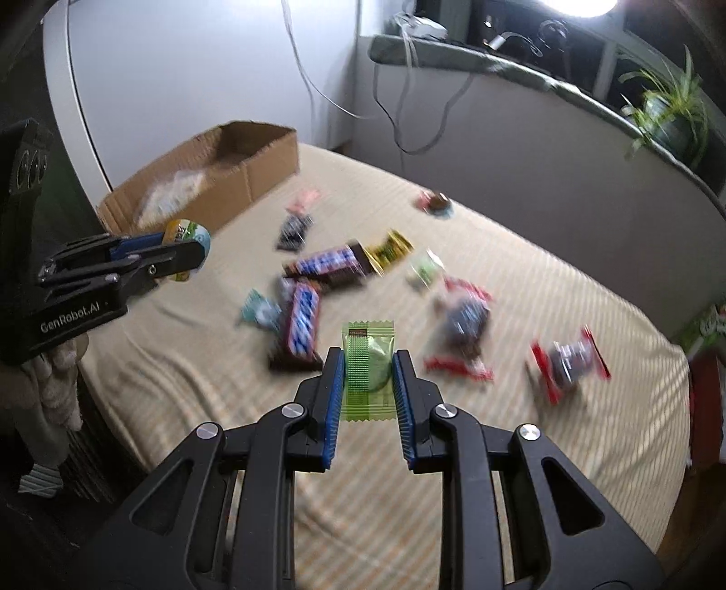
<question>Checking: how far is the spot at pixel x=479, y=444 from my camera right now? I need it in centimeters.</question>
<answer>Depth: 6.1 cm.</answer>
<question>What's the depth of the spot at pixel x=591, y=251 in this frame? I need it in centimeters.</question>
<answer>That's 51.0 cm.</answer>
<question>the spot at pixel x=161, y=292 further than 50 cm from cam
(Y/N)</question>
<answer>N</answer>
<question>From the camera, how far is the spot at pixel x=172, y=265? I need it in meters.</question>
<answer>Depth: 0.130 m.</answer>
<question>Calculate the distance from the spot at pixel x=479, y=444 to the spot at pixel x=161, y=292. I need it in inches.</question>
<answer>11.4 in or so.</answer>
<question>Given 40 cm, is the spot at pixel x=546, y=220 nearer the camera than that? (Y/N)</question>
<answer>N</answer>
